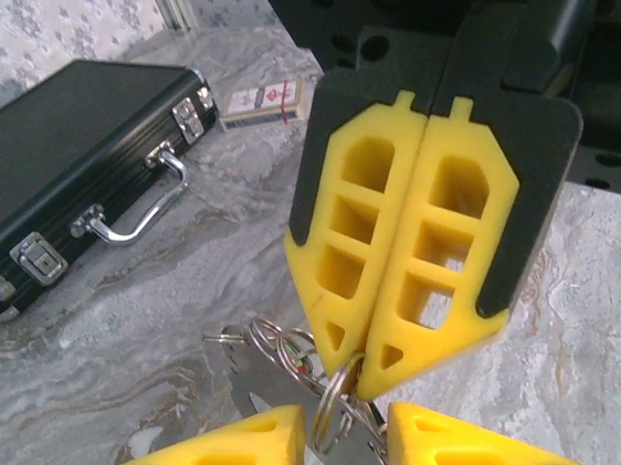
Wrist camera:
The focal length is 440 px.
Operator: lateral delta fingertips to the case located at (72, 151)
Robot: left 23.6 centimetres
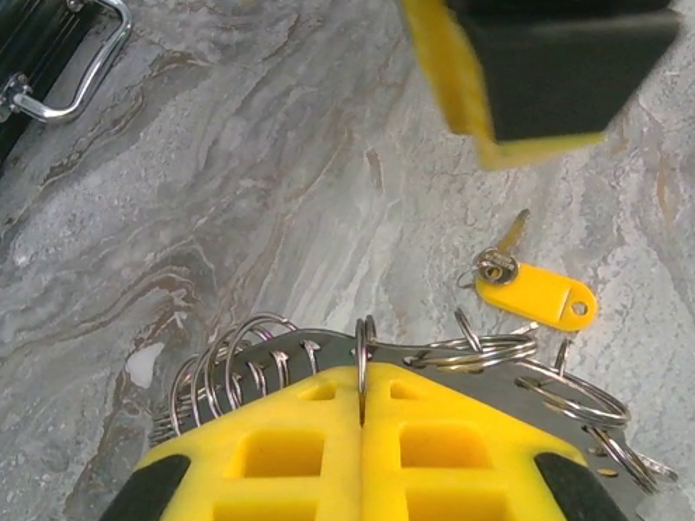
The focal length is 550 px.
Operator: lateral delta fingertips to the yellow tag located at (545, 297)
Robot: right 7.7 centimetres
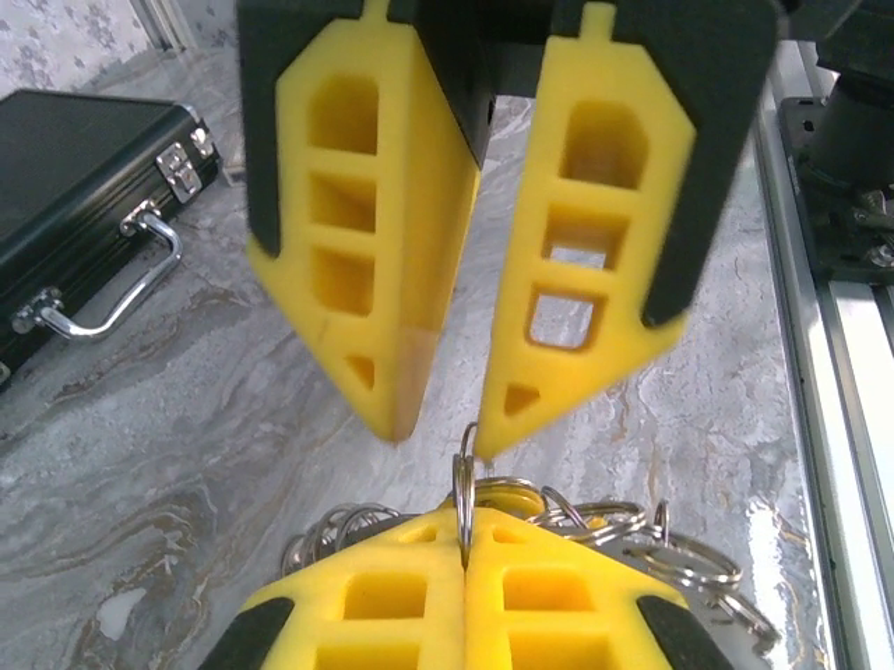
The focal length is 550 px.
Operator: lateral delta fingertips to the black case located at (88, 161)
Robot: left 26.3 centimetres
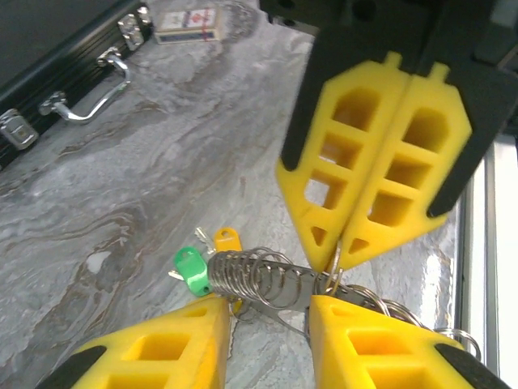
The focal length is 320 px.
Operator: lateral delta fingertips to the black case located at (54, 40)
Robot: left 24.8 centimetres
